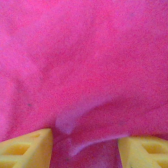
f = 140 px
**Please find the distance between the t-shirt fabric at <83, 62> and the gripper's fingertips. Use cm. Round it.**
That's about 5 cm.

